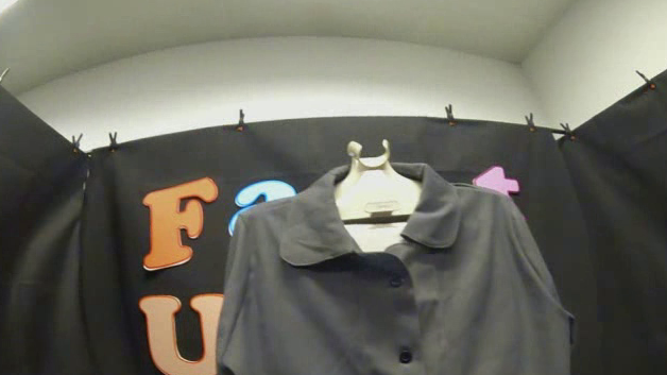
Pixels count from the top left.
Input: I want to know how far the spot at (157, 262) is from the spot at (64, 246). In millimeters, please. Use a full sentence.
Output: The vector from the spot at (157, 262) to the spot at (64, 246) has a length of 386 mm.
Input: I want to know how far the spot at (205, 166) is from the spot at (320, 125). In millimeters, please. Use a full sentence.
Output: The vector from the spot at (205, 166) to the spot at (320, 125) has a length of 453 mm.
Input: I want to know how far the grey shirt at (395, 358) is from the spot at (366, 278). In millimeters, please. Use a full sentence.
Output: The vector from the grey shirt at (395, 358) to the spot at (366, 278) has a length of 108 mm.
